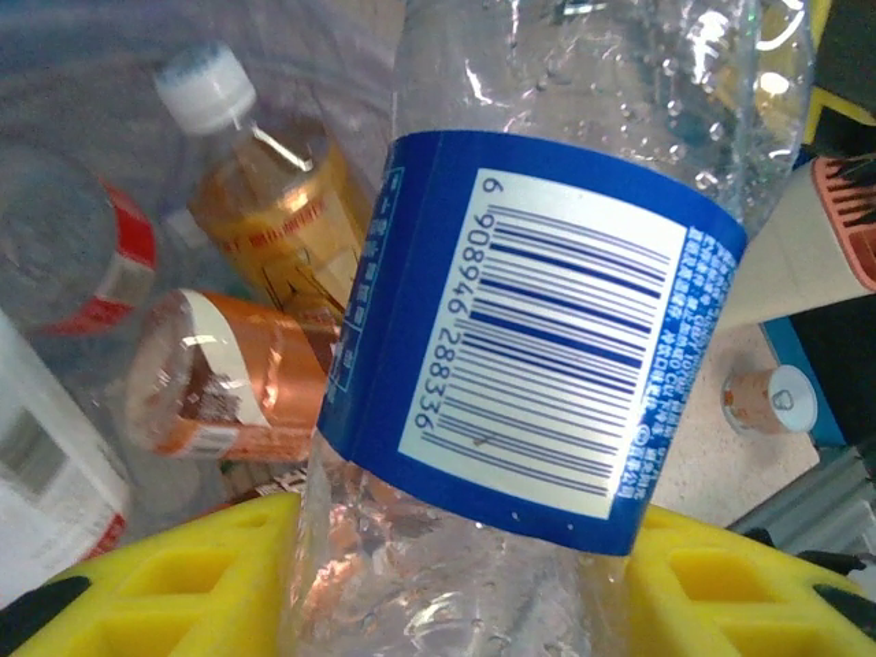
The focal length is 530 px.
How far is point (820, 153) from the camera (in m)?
0.303
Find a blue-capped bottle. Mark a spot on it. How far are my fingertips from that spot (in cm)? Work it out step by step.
Where the fingertips would meet: pixel (445, 523), depth ≈ 9.3 cm
Blue-capped bottle: pixel (561, 229), depth ≈ 5.6 cm
Ahead = object depth − fingertip depth = 5.6 − 9.3 = -3.7 cm
Right of the fingertips ≈ 1.2 cm
Down from the fingertips ≈ -4.5 cm
Total distance = √(ahead² + right² + down²) = √((-3.7)² + 1.2² + (-4.5)²) = 5.9 cm
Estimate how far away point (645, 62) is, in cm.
6.4
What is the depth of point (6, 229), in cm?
15.3
